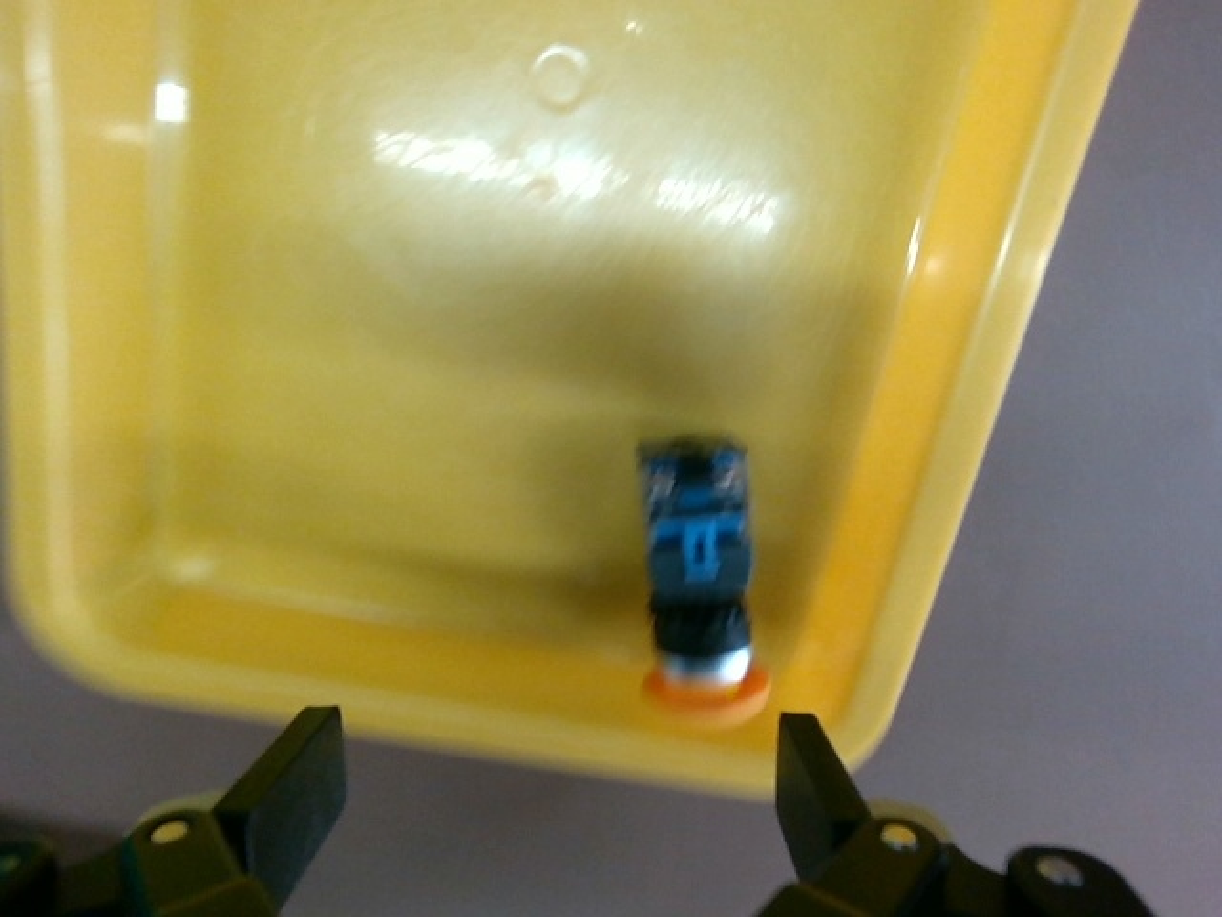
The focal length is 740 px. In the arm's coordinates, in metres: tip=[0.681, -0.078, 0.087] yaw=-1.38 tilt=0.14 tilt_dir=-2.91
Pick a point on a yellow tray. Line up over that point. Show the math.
Yellow tray: at (367, 276)
Where the gripper would land: (578, 582)
Gap right in the picture: about -0.059 m
Gap up in the picture: about 0.098 m
Picture right, in the arm's axes = (cos(yaw), sin(yaw)) = (cos(-1.38), sin(-1.38)) = (0.190, -0.982)
Picture up, in the arm's axes = (-sin(yaw), cos(yaw)) = (0.982, 0.190)
Move = gap right * picture right + gap up * picture up = -0.059 * (0.190, -0.982) + 0.098 * (0.982, 0.190) = (0.085, 0.077) m
New position = tip + move = (0.681, -0.078) + (0.085, 0.077) = (0.766, -0.001) m
Length of the move = sqrt(0.085^2 + 0.077^2) = 0.115 m
Lined up to begin with (within 0.02 m)? 0.115 >= 0.02, so no
